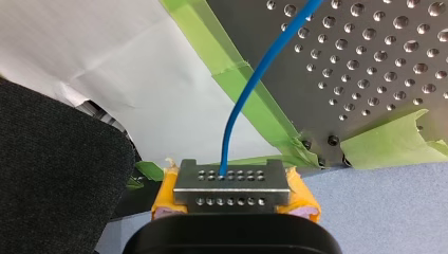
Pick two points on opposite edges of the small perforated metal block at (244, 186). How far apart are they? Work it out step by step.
Physical size: about 4.1 cm
Edges: (174, 186), (287, 186)
Apparent size = 287 - 174 = 113 px
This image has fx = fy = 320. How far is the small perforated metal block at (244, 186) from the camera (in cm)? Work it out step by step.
Depth = focal length * physical size / apparent size = 320 * 4.1 / 113 = 11.6 cm
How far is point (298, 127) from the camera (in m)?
0.32
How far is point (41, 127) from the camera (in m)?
0.48
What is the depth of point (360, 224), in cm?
37.9
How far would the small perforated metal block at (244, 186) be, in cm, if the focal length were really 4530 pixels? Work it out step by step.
Depth = focal length * physical size / apparent size = 4530 * 4.1 / 113 = 164.4 cm
